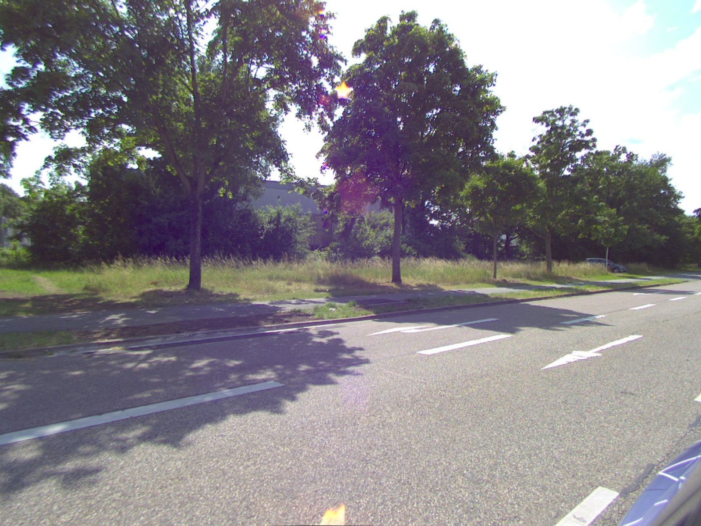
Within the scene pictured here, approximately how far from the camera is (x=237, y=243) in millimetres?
32293

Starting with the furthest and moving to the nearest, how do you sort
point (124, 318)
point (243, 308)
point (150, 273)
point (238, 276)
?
point (238, 276) → point (150, 273) → point (243, 308) → point (124, 318)

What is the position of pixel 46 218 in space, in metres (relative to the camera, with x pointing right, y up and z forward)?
(-19.27, 2.70, 26.41)

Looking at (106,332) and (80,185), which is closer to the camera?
(106,332)

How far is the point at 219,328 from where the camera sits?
8.76 metres

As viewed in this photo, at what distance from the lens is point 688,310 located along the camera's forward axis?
14.8 m

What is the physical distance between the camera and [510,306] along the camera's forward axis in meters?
15.2

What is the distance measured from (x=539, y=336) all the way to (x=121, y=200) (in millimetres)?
24777

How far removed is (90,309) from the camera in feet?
34.5

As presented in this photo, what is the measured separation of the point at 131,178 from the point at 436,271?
19301mm

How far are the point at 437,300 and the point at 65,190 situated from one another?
964 inches

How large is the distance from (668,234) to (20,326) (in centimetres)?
6911

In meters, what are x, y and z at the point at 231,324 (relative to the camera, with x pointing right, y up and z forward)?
(-2.58, -1.27, 9.27)

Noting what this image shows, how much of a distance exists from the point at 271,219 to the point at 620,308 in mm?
26118

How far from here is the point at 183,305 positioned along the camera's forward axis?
11689mm

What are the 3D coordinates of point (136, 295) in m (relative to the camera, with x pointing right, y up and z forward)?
(-6.64, -0.97, 13.10)

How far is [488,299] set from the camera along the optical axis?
1630 centimetres

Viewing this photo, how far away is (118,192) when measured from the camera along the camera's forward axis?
2579 cm

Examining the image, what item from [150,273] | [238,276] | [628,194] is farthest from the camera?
[628,194]

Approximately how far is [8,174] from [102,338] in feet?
107

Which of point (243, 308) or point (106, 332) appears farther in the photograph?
point (243, 308)

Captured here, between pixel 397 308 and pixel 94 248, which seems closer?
pixel 397 308

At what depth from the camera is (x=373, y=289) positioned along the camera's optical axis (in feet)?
59.6
